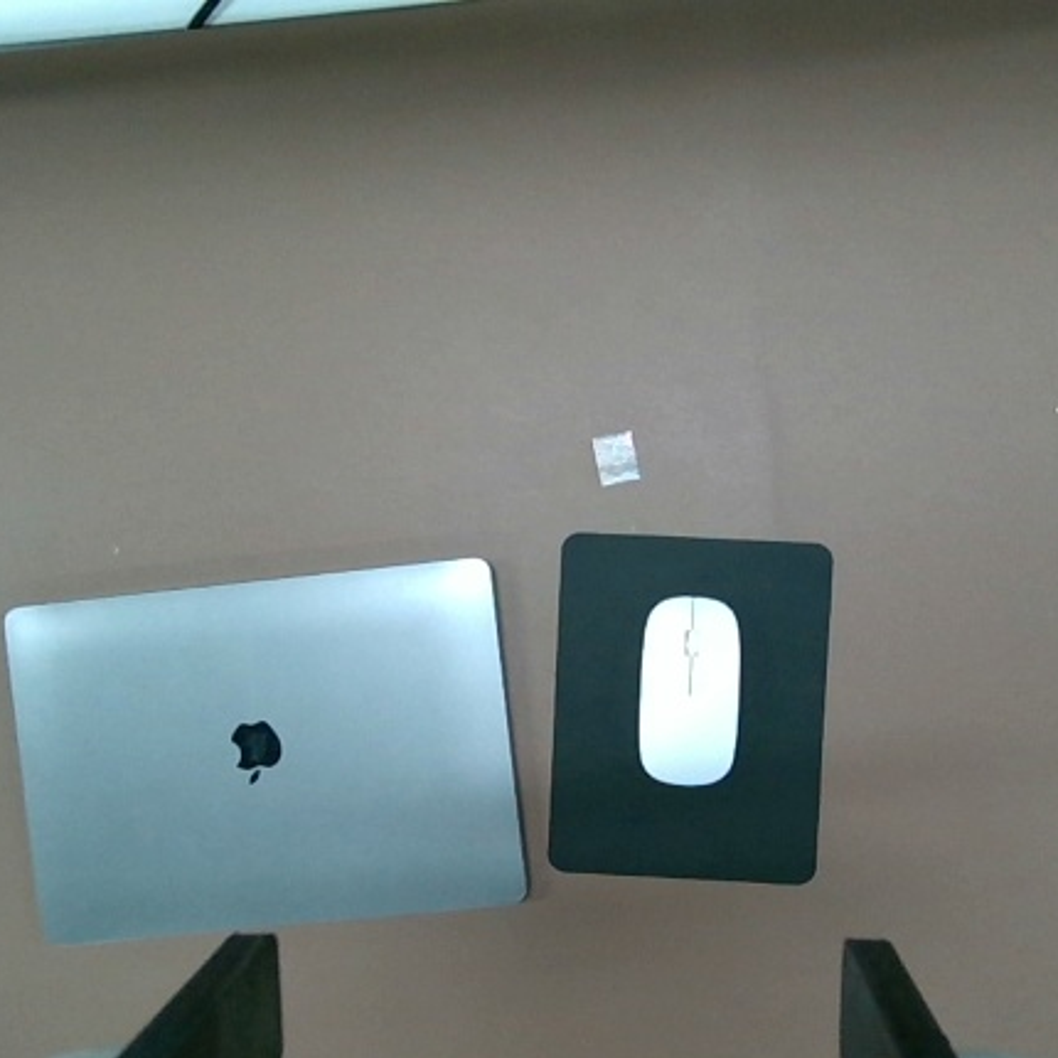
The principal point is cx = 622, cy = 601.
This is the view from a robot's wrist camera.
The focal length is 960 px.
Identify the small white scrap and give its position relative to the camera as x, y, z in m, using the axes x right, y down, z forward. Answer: (-0.007, -0.092, 0.579)
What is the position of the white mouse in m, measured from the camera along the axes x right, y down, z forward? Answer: (0.041, 0.064, 0.580)
